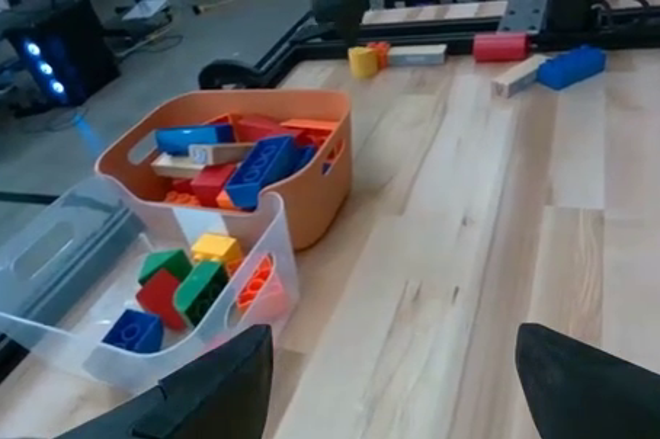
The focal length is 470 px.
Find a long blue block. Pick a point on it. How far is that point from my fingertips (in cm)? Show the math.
Where the fingertips would meet: at (394, 347), depth: about 11.0 cm
Long blue block: at (576, 64), depth: about 49.9 cm
Forward = object depth - fingertip depth = 49.9 - 11.0 = 38.9 cm
Right of the fingertips: about 23.1 cm
Down from the fingertips: about -23.4 cm
Total distance = sqrt(forward^2 + right^2 + down^2) = sqrt(38.9^2 + 23.1^2 + (-23.4)^2) = 50.9 cm
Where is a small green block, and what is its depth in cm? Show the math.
Pixel: (202, 285)
Opposite edges: (182, 313), (220, 263)
Span in pixels = sqrt((220 - 182)^2 + (313 - 263)^2) = 63 px
True span: about 4.5 cm
Depth = focal length * true span / span in pixels = 470 * 4.5 / 63 = 33.6 cm
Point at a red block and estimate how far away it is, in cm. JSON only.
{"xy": [157, 292], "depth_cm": 34.5}
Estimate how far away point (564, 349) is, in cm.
8.9
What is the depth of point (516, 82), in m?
0.509
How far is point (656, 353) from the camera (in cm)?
27.5
